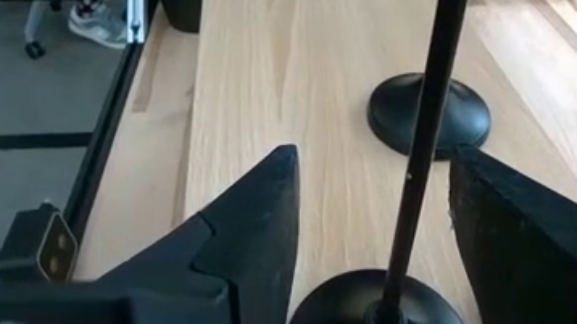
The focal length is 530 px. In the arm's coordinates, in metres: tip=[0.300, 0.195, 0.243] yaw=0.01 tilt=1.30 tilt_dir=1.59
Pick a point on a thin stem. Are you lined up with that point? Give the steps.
Thin stem: at (416, 176)
Where the gripper would land, going straight down: below the image
Gap right in the image ≈ 0.008 m
Gap up in the image ≈ 0.010 m
Image right, in the arm's axes = (cos(yaw), sin(yaw)) = (cos(0.01), sin(0.01)) = (1.000, 0.010)
Image up, in the arm's axes = (-sin(yaw), cos(yaw)) = (-0.010, 1.000)
Move = gap right · image right + gap up · image up = 0.008 · (1.000, 0.010) + 0.010 · (-0.010, 1.000) = (0.008, 0.010) m
Target = tip + move = (0.300, 0.195) + (0.008, 0.010) = (0.308, 0.205) m
Distance to move = √(0.008² + 0.010²) = 0.013 m
Lined up (within 0.02 m)? 0.013 < 0.02, so yes
